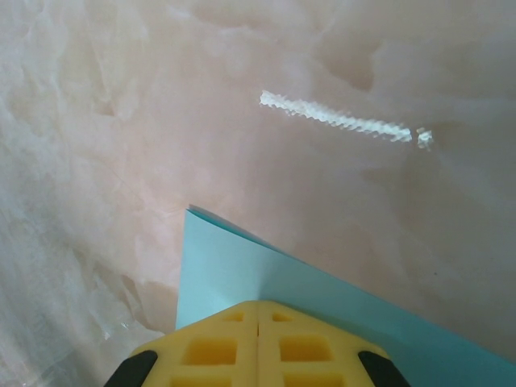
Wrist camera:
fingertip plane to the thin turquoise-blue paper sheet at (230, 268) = 0.9 cm
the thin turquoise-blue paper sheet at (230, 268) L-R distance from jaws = Left by 0.9 cm
